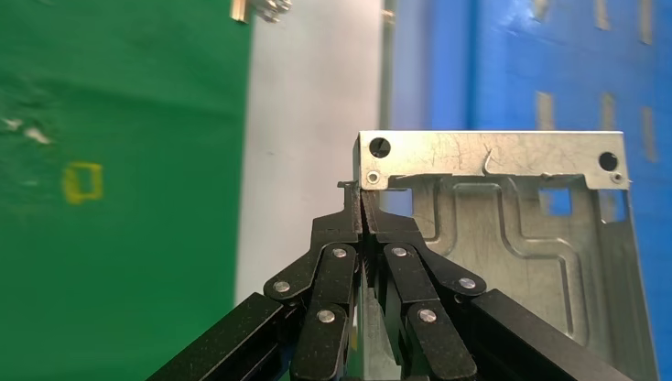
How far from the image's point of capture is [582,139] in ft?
0.54

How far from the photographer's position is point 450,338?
0.265 feet

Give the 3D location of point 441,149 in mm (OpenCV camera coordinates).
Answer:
(43, -17, 163)

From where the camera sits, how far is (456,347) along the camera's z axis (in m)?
0.08

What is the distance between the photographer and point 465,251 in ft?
0.56

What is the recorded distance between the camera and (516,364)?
0.272 feet

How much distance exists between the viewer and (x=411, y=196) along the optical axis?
0.17 metres

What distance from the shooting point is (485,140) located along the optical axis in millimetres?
165

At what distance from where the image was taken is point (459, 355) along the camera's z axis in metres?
0.08

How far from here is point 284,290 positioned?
0.329 ft
